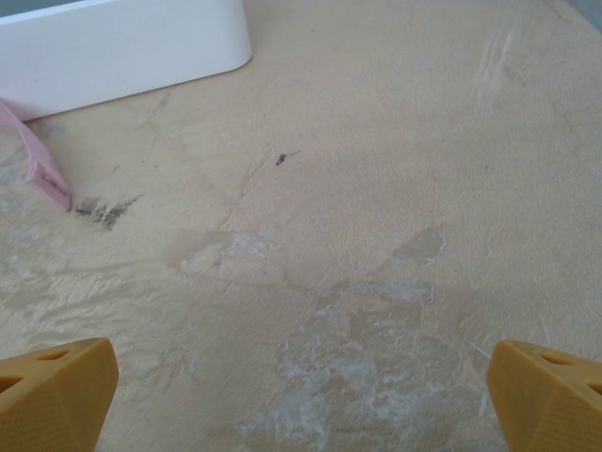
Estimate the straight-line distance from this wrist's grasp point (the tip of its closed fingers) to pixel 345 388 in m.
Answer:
0.046

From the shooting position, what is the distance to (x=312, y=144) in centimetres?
20.4

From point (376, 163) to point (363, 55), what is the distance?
0.339 ft

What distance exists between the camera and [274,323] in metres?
0.146

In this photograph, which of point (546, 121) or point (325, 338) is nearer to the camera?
point (325, 338)

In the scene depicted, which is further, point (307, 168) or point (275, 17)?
point (275, 17)

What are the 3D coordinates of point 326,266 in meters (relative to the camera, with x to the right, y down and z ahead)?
(0.010, 0.018, 0.159)

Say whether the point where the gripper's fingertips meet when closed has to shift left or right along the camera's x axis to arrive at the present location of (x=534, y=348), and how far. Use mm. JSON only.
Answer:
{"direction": "right", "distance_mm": 54}

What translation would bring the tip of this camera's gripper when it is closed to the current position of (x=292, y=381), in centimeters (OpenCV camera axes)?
(-0.5, 2.1, 4.0)

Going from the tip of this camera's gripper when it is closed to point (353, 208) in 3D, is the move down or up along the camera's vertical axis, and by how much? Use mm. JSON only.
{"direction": "up", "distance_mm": 43}

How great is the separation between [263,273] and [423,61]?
18.0cm

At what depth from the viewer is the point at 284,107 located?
0.736 feet

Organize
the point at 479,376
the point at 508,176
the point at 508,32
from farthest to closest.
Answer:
the point at 508,32 > the point at 508,176 > the point at 479,376

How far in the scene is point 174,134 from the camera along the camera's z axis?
21.8 centimetres

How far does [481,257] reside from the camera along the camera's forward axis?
6.12 inches

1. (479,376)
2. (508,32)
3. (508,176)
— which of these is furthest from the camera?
(508,32)

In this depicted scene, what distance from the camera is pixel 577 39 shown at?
24.2 centimetres

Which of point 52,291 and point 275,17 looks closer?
point 52,291

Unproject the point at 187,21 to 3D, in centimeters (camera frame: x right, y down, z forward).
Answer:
(-6.6, -11.6, 20.8)

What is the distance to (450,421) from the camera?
0.122m

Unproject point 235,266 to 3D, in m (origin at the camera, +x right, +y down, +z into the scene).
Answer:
(-0.030, 0.018, 0.163)

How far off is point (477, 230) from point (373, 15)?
0.670ft

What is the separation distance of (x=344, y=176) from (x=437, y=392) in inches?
4.18

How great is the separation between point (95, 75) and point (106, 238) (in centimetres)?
10.7

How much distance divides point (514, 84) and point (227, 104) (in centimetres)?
17.6

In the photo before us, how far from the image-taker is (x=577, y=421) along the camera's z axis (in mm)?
66

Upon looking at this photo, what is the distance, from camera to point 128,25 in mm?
201
